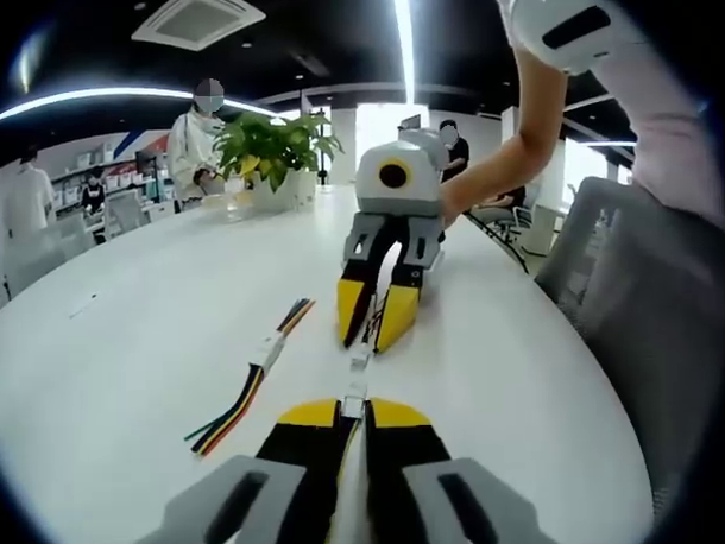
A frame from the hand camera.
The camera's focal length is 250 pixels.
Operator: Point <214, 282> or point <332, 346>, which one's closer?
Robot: point <332, 346>
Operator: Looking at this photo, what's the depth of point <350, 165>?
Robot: 496.2 cm
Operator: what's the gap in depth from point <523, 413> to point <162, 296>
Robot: 11.5 cm
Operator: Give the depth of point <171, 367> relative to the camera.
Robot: 12.8 cm
